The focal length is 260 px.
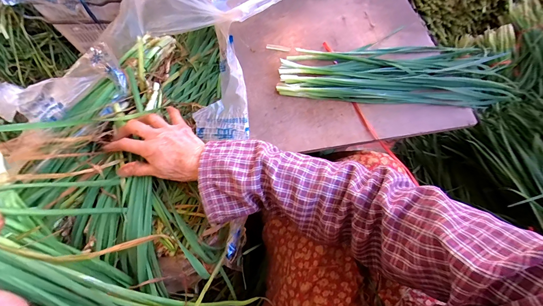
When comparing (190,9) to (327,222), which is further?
(190,9)

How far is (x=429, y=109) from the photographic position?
0.509 metres

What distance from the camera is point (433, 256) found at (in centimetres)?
22.7

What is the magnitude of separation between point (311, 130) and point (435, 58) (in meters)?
0.356

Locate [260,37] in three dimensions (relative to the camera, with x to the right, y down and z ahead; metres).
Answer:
(-0.023, -0.253, 0.563)

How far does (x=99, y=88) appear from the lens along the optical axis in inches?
17.28

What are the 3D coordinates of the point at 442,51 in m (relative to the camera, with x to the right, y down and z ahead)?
(0.402, -0.239, 0.606)

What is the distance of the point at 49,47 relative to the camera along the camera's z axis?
886mm

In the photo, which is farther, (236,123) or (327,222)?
(236,123)

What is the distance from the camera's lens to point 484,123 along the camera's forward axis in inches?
28.04

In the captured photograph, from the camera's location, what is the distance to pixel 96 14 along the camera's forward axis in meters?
0.732

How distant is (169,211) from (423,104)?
503mm

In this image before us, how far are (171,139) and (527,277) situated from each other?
38.9 cm

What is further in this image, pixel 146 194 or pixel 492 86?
pixel 492 86

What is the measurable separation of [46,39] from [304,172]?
1053 millimetres

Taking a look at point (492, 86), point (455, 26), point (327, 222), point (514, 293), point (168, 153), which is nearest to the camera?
point (514, 293)

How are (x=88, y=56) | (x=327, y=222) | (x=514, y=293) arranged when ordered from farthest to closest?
1. (x=88, y=56)
2. (x=327, y=222)
3. (x=514, y=293)

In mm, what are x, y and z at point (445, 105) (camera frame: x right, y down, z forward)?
(352, -96, 521)

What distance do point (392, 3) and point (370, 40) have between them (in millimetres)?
172

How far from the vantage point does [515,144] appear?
696 millimetres

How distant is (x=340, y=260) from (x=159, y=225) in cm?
26.6

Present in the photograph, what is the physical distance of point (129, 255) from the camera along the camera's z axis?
0.345 m

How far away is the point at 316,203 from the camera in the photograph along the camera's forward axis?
319 mm
